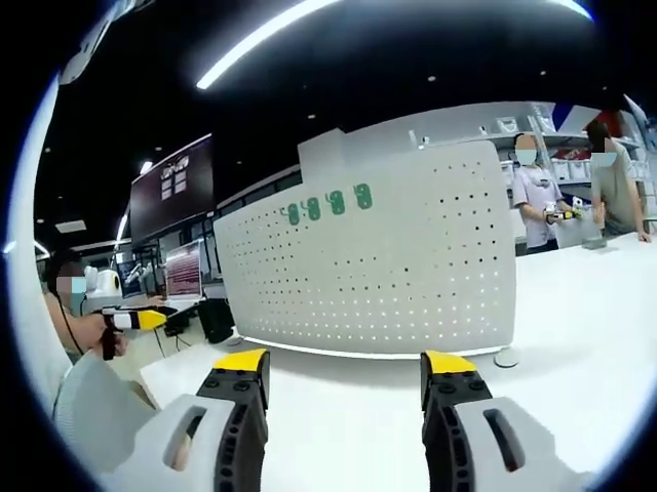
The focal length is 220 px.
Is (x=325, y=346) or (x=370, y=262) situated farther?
(x=325, y=346)

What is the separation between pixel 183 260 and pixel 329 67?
7.277 ft

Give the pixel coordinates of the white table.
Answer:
(575,338)

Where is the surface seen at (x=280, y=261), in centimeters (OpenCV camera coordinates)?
(-13.4, 2.1, 47.0)

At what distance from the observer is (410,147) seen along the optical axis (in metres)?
2.562

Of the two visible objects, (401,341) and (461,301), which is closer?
(461,301)

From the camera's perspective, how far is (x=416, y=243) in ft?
1.123

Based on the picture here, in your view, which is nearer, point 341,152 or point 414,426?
point 414,426

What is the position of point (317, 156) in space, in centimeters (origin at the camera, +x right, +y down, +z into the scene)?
(-33.6, -139.7, 292.7)

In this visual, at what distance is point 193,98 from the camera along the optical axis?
150.7 centimetres

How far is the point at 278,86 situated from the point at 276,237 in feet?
7.593

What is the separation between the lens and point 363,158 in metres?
2.869

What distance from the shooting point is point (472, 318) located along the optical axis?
0.314 metres

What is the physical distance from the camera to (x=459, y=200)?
301 mm

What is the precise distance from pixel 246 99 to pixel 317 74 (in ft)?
2.846

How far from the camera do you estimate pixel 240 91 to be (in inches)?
67.46

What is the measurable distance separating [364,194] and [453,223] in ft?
0.518

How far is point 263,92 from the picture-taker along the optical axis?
1849 millimetres
